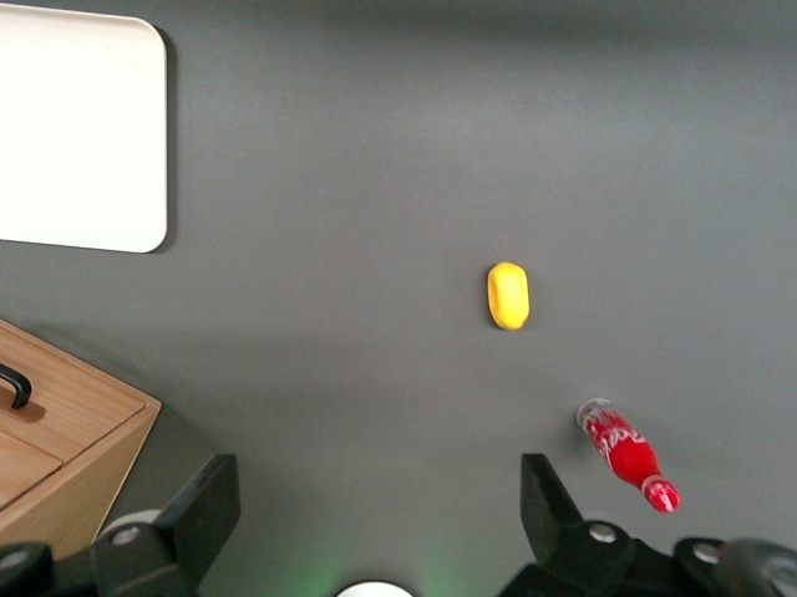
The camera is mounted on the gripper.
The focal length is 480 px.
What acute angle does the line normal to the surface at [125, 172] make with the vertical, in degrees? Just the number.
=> 1
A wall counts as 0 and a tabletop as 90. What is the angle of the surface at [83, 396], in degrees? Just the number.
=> 1
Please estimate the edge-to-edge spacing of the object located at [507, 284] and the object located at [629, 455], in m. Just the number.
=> 0.15
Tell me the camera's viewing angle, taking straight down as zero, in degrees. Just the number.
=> 12
